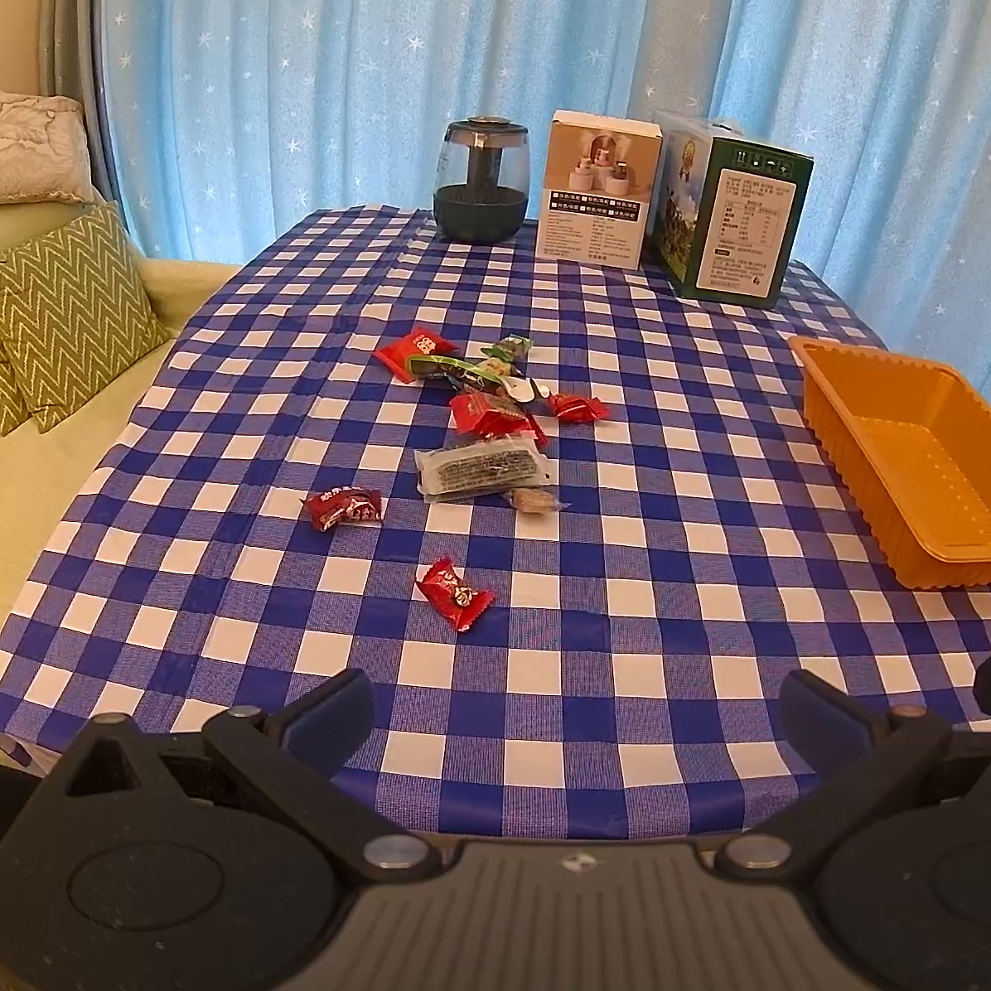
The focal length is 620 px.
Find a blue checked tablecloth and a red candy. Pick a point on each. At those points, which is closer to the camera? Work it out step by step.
Blue checked tablecloth: pixel (678, 531), depth ≈ 41.1 cm
Red candy: pixel (454, 593), depth ≈ 32.7 cm
Comparison: 32.7 < 41.1
Answer: red candy
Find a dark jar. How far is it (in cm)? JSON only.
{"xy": [483, 191], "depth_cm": 73.0}
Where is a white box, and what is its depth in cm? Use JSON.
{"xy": [601, 200], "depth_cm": 68.7}
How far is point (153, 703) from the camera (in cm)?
26.0
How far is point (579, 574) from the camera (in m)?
0.37
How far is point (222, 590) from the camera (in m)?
0.32
